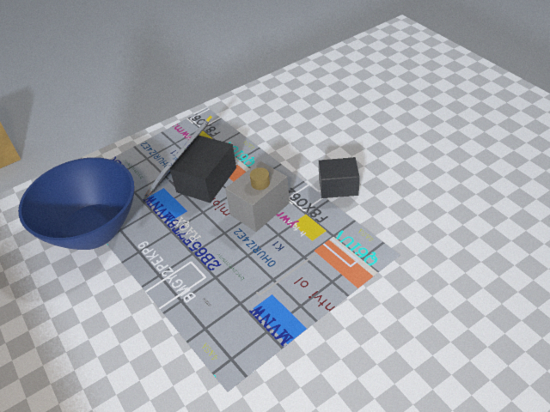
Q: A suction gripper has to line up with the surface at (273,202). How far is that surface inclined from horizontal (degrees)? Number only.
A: 90
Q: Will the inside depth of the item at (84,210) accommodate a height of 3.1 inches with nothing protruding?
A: No.
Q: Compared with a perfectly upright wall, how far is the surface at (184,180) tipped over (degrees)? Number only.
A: 0
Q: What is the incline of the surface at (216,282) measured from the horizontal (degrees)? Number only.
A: 0
